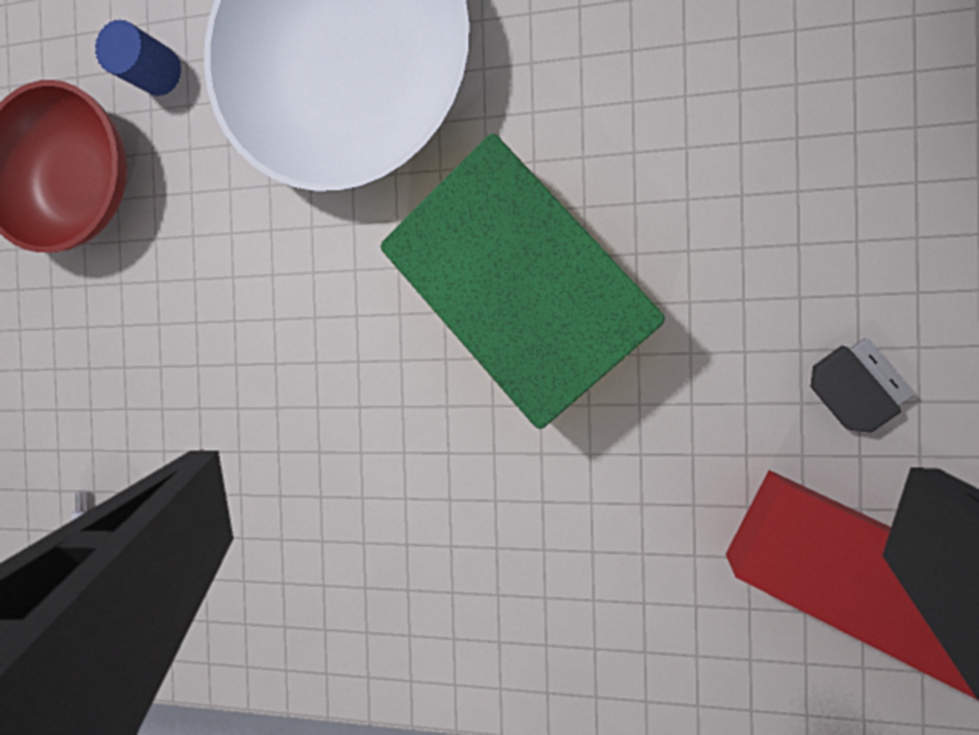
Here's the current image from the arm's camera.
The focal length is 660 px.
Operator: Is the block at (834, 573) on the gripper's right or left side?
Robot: right
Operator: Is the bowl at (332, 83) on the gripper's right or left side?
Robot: left
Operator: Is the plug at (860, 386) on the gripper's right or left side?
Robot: right
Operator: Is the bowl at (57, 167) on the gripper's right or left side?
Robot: left
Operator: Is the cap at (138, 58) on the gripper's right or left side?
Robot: left
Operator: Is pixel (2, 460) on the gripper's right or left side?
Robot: left
